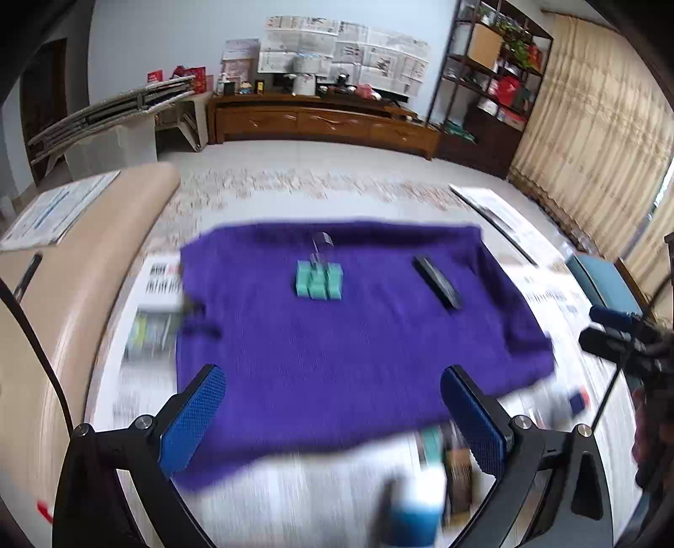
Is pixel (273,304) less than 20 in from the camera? Yes
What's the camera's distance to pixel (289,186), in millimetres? 384 mm
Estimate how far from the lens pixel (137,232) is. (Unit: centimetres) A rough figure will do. 25 cm
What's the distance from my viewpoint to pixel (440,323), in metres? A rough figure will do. 0.24 m
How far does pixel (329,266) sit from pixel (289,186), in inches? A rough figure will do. 8 in
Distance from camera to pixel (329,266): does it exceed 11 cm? Yes
